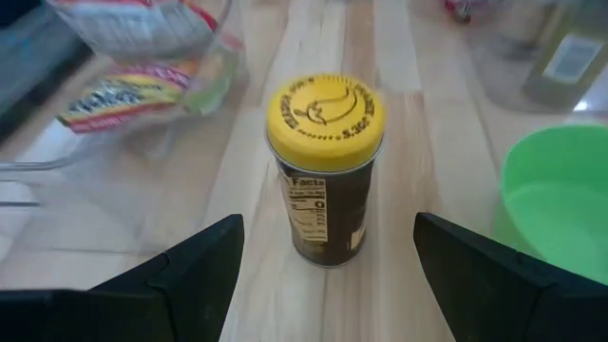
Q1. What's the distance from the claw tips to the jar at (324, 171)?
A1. 2 cm

